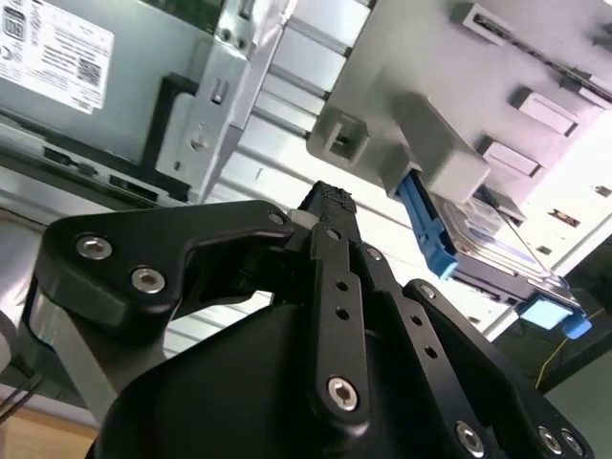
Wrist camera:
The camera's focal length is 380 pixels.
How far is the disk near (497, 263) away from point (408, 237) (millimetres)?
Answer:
They're about 172mm apart.
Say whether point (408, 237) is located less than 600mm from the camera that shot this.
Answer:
yes
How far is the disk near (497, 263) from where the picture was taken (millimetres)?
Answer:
It's roughly 238mm from the lens.
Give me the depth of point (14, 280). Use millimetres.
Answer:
I'd say 374mm.
